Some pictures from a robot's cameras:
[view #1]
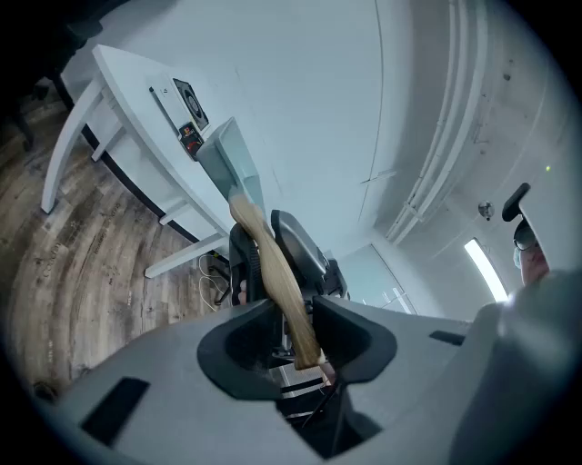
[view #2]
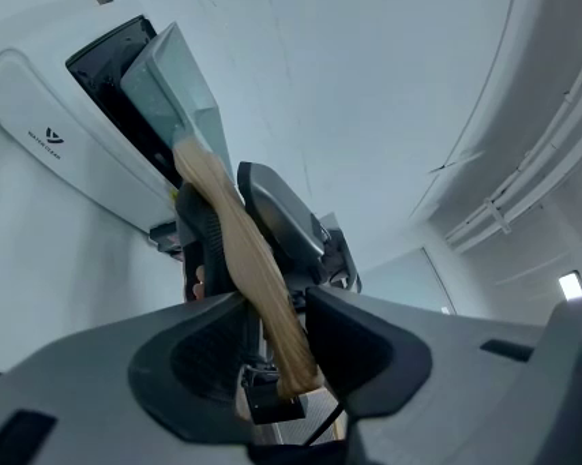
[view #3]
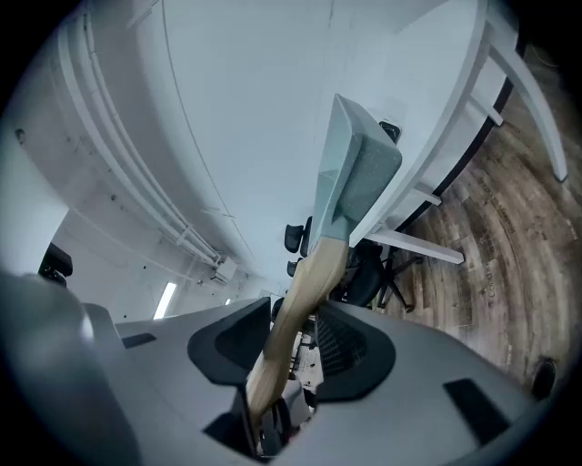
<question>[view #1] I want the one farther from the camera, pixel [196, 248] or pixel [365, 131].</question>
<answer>Pixel [365, 131]</answer>
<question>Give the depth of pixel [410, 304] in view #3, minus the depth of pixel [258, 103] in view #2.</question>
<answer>305 millimeters</answer>
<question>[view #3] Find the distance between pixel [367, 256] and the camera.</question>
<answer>About 1018 millimeters</answer>
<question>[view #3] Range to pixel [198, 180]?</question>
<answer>About 1447 millimeters</answer>
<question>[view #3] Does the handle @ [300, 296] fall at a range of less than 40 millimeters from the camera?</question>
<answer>No</answer>
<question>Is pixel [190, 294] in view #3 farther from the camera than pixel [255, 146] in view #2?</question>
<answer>Yes</answer>
